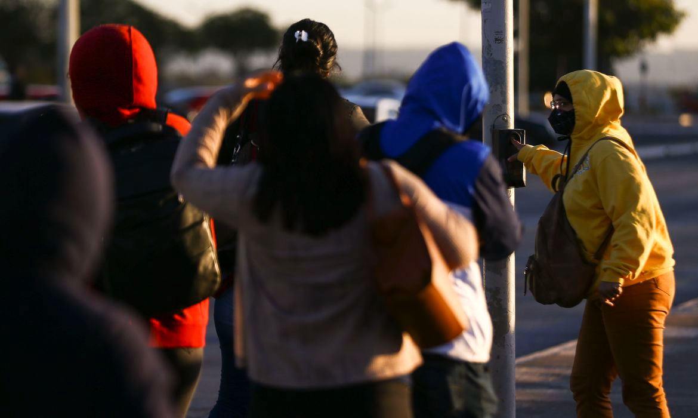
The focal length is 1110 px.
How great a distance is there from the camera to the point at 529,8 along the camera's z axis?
5191cm

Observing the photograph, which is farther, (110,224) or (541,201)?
(541,201)

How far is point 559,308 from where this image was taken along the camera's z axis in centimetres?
923

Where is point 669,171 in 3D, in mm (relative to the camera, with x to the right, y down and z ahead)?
(6945, -821, 24141)

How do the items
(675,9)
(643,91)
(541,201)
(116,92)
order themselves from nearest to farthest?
(116,92), (541,201), (675,9), (643,91)

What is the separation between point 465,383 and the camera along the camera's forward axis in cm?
305

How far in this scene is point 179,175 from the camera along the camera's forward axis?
2.95 metres

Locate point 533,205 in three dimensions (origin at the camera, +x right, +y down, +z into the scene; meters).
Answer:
(2.83, -0.06, 17.11)

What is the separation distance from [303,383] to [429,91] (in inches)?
36.2

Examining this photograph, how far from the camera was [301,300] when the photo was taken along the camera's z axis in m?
2.74

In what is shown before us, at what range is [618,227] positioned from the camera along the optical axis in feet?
14.1

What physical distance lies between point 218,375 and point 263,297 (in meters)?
3.96

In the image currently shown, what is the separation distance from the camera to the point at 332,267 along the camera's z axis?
2.70 meters

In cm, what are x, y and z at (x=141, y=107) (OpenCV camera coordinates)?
(-65, -31, 346)

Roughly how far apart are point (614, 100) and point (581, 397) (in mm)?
1232

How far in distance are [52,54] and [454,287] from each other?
199 ft

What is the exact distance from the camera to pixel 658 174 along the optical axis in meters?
23.1

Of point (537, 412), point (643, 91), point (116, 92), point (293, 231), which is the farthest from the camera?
point (643, 91)

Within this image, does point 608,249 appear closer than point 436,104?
No

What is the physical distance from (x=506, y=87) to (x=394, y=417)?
2470 mm

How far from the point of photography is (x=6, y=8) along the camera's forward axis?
5981 cm

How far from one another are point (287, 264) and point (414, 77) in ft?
2.50

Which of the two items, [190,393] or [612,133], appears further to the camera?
[612,133]
